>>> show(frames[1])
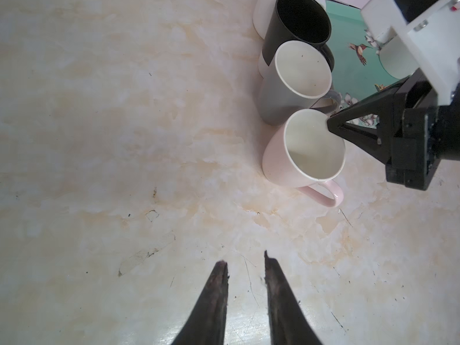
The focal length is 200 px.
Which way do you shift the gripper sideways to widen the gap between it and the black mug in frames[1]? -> left
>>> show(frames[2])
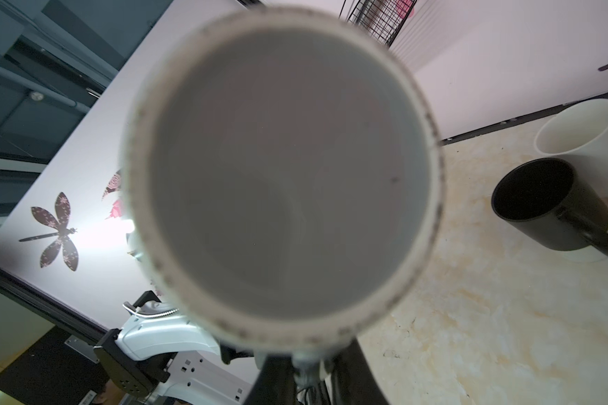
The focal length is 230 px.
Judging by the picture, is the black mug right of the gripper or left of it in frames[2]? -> right
